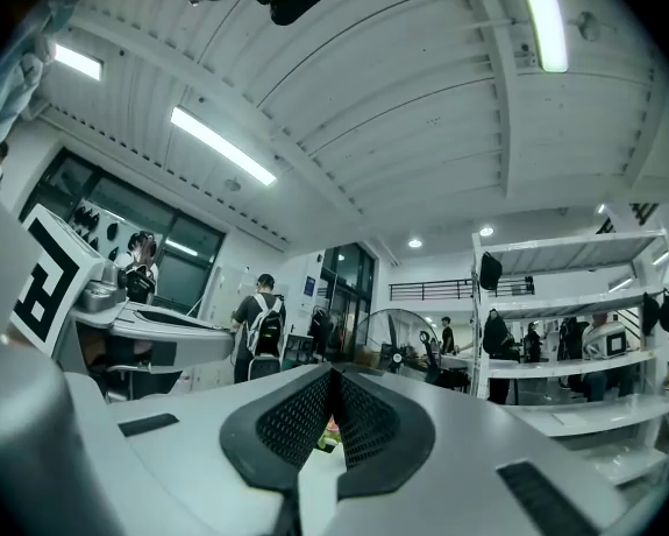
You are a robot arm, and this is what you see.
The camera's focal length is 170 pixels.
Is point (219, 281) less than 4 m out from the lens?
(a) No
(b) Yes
(b)
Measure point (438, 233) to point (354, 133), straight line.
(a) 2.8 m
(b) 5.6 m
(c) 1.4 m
(b)
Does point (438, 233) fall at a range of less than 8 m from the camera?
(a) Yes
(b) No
(a)
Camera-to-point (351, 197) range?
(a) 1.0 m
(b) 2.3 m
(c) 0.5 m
(b)
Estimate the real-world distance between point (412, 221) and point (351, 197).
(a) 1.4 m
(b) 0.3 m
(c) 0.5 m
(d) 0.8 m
(d)
